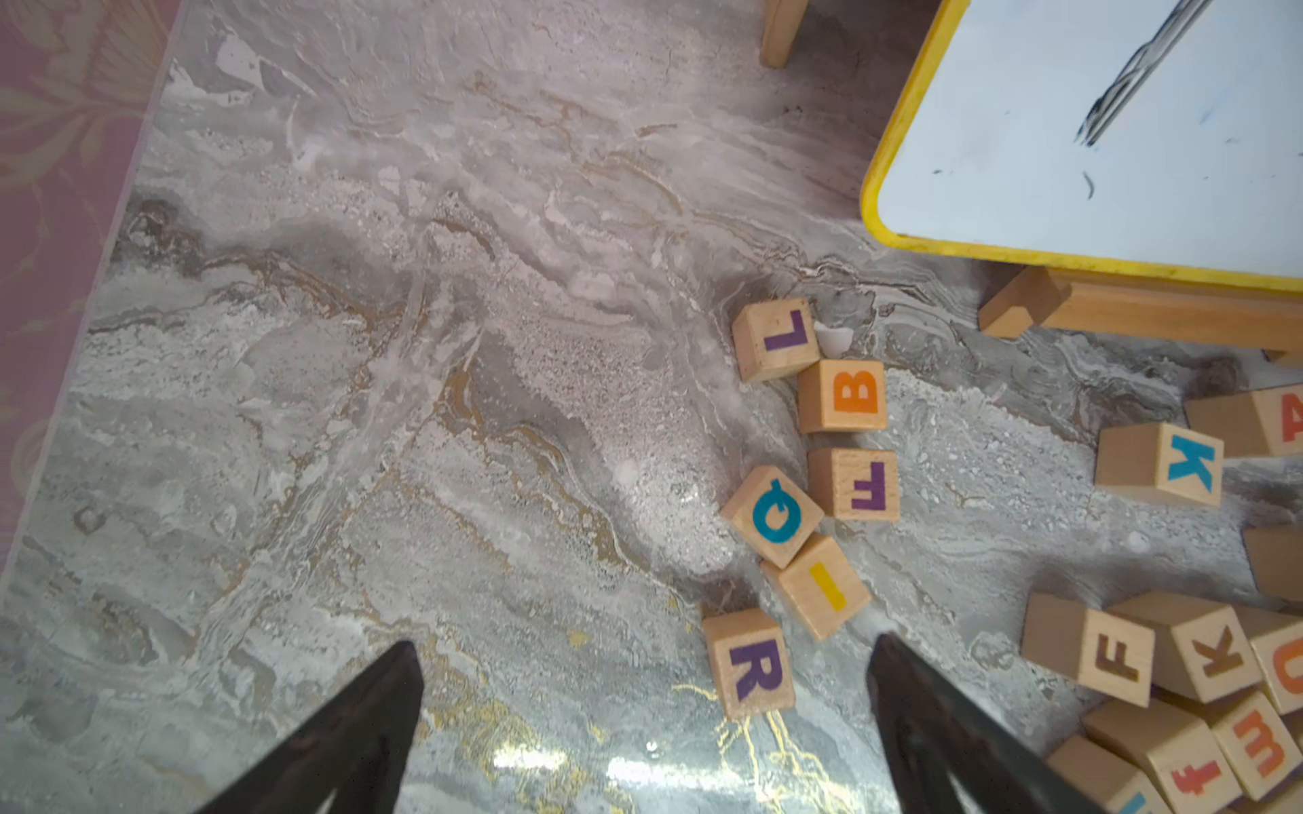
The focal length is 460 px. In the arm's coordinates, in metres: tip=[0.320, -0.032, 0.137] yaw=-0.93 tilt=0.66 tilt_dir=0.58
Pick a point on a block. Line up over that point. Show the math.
Block: at (744, 637)
Spot straight below the gripper: (633, 564)
Gap right in the image ≈ 0.045 m
Gap up in the image ≈ -0.023 m
Image right, in the arm's axes = (cos(yaw), sin(yaw)) = (cos(-0.93), sin(-0.93)) = (0.598, -0.802)
Image up, in the arm's axes = (-sin(yaw), cos(yaw)) = (0.802, 0.598)
Move = gap right × image right + gap up × image up = 0.045 × (0.598, -0.802) + (-0.023) × (0.802, 0.598) = (0.008, -0.050) m
Target = tip + move = (0.320, -0.032) + (0.008, -0.050) = (0.328, -0.082) m
Distance to move = √(0.008² + (-0.050)²) = 0.051 m
Lined up already (within 0.02 m)? 0.051 ≥ 0.02, so no
